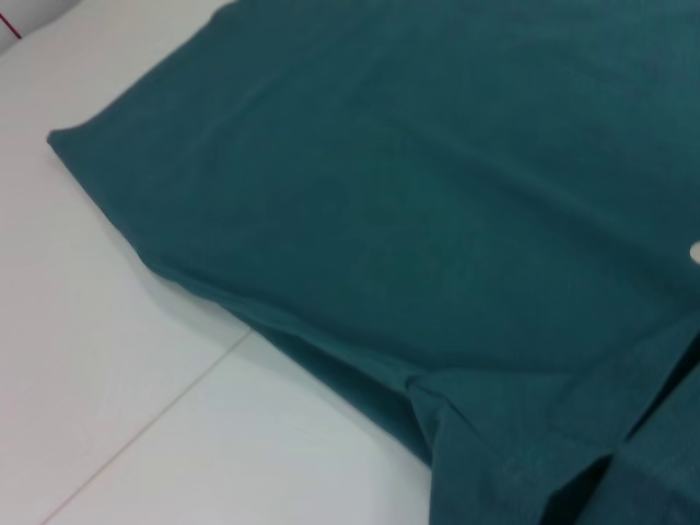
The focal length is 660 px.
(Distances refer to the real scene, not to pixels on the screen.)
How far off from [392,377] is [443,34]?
0.259 meters

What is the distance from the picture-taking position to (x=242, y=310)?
371 millimetres

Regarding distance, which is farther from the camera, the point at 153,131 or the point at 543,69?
the point at 153,131

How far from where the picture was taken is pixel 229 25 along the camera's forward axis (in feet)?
1.878

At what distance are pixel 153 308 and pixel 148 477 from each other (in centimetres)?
10.9

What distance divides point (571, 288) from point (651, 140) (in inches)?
3.65

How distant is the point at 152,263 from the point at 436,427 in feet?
0.750

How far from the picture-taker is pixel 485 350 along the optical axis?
295 millimetres

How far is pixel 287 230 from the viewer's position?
396 mm

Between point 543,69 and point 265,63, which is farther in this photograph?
point 265,63

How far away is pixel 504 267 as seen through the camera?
1.043ft

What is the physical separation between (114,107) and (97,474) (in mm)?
336

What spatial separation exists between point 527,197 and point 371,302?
3.76 inches

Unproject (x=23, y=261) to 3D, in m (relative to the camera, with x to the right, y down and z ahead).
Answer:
(-0.233, -0.004, 0.490)

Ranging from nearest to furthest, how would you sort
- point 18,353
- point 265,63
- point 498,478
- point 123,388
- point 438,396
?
point 498,478
point 438,396
point 123,388
point 18,353
point 265,63

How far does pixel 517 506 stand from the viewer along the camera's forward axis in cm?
23.6

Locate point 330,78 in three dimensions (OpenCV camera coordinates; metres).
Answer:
(-0.009, -0.134, 0.473)

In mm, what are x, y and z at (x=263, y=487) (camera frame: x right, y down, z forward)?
(-36, 100, 303)

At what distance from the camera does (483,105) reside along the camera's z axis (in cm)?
39.3

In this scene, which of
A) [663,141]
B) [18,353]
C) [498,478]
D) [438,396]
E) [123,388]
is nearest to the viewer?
[498,478]

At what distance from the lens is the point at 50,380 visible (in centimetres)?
40.2

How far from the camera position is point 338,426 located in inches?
12.01

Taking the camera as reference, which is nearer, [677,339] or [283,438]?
[677,339]
